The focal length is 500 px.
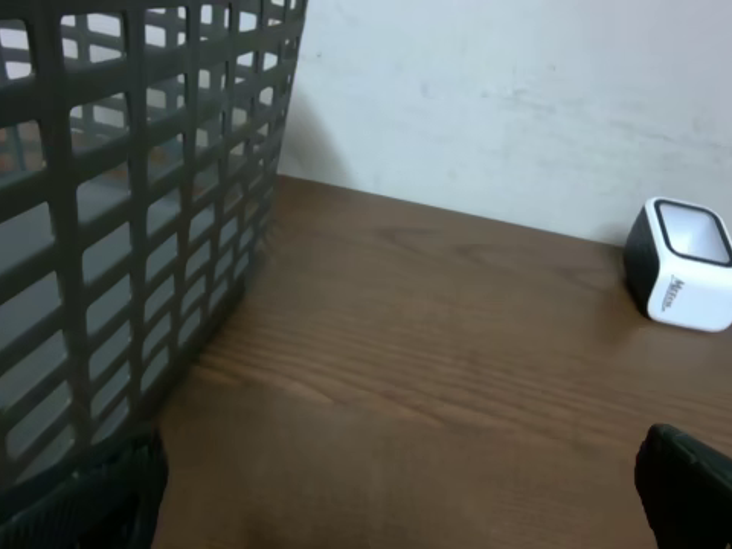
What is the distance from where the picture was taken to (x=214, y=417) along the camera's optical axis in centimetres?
29.9

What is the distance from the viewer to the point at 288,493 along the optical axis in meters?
0.265

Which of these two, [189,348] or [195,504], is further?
[189,348]

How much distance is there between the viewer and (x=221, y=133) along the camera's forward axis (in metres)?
0.238

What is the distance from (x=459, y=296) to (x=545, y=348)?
0.291ft

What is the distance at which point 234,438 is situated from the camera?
0.289m

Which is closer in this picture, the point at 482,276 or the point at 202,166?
the point at 202,166

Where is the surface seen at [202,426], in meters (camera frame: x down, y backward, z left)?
(0.088, -0.293, 0.095)

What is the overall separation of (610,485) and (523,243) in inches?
12.45

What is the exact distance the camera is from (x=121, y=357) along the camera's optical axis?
0.212 metres

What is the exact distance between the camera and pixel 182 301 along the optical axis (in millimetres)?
261

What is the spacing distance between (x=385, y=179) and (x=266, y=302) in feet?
0.837

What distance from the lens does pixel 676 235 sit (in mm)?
459

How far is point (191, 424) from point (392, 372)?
0.136 m

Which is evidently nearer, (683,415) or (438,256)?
(683,415)

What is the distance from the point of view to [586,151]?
1.751 ft

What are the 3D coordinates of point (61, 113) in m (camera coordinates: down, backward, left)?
(-0.043, -0.136, 0.081)
